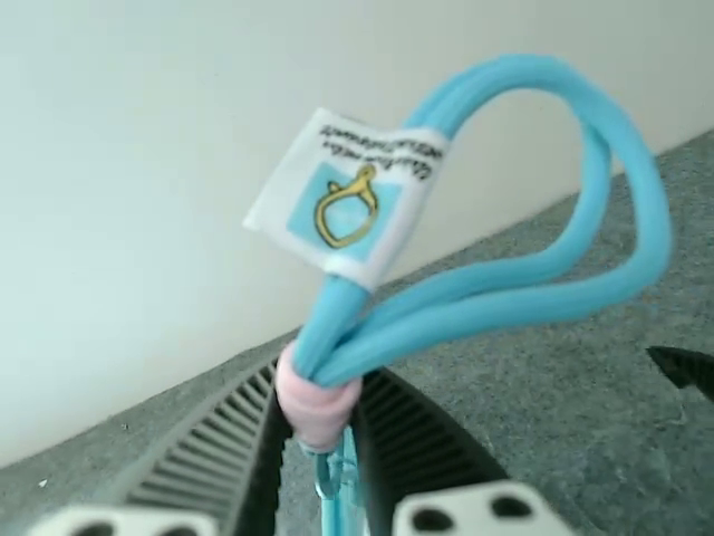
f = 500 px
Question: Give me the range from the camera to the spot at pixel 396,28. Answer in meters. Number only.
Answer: 0.439

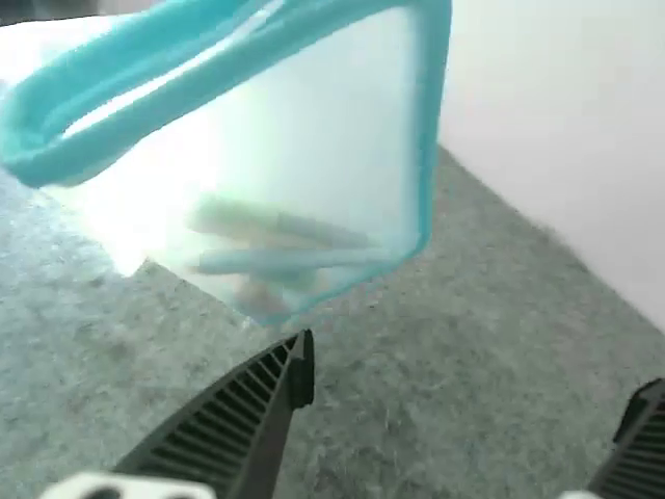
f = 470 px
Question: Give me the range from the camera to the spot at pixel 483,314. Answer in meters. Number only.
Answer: 0.388

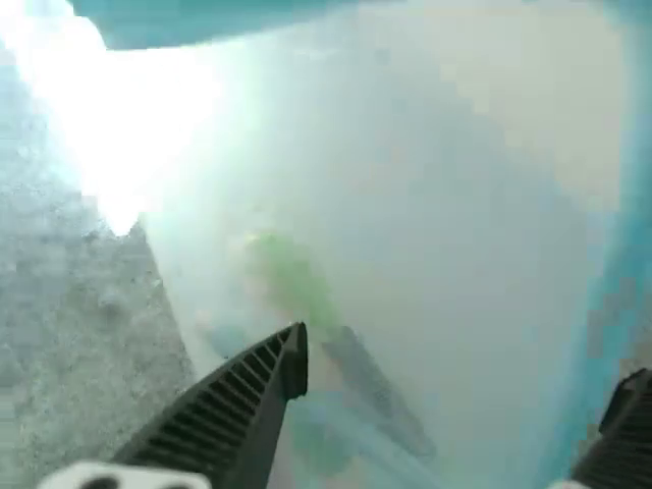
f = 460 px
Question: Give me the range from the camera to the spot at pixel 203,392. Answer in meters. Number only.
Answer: 0.096

